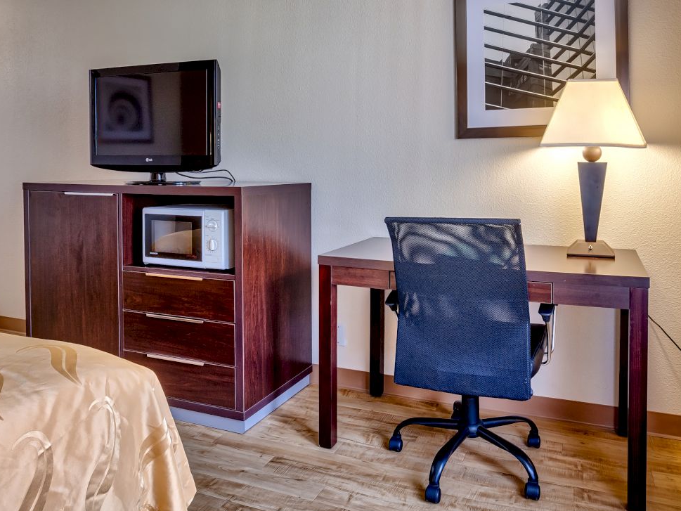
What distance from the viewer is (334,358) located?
235 cm

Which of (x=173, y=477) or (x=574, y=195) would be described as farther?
(x=574, y=195)

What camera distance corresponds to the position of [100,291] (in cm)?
279

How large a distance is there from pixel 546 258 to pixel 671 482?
0.88 metres

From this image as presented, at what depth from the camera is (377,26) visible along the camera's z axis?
2.78 meters

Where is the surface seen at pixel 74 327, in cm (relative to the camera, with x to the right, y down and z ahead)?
(-129, 35, 288)

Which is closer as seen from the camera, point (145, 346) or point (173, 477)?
point (173, 477)

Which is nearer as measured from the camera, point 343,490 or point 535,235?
point 343,490

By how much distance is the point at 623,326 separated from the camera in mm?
2440

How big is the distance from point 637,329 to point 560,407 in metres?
0.93

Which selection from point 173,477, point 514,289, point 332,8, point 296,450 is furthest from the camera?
point 332,8

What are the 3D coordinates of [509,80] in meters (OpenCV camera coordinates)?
(0.73, -0.76, 2.54)

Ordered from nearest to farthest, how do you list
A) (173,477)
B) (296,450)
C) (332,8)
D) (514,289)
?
(173,477), (514,289), (296,450), (332,8)

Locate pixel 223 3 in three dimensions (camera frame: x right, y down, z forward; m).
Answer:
(-0.62, -1.34, 3.12)

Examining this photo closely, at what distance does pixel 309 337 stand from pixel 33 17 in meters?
2.68

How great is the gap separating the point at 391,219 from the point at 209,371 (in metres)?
1.16

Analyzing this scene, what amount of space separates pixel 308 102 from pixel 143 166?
2.86ft

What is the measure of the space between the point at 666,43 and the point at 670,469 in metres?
1.63

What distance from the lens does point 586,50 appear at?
2.40 meters

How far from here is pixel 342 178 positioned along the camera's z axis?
2.92 metres

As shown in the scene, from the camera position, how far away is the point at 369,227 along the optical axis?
289 centimetres

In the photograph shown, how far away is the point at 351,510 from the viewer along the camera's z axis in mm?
1928

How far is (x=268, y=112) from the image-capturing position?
306cm
